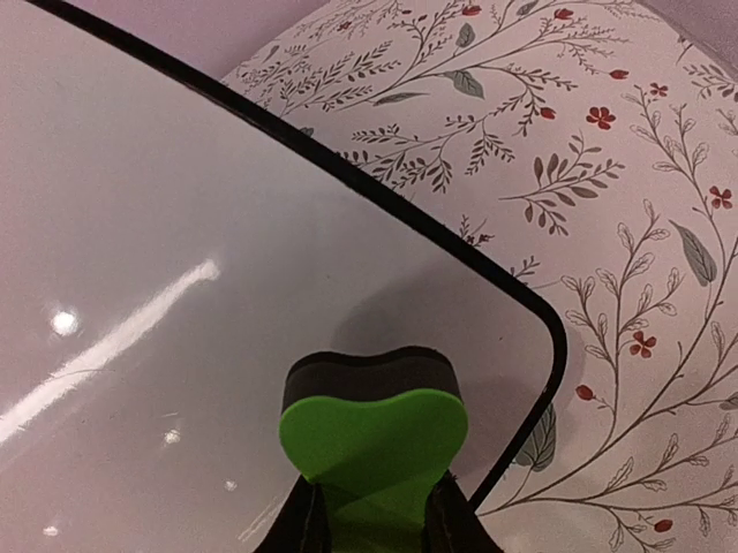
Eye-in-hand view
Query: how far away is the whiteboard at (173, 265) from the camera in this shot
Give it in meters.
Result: 0.101
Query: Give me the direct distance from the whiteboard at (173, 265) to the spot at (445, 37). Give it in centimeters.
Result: 25.9
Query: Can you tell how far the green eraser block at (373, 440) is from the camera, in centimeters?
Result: 7.3
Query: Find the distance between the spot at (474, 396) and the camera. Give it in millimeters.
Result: 125
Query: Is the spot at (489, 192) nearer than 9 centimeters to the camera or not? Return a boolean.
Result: false
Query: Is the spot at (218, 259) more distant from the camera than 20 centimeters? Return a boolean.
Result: false
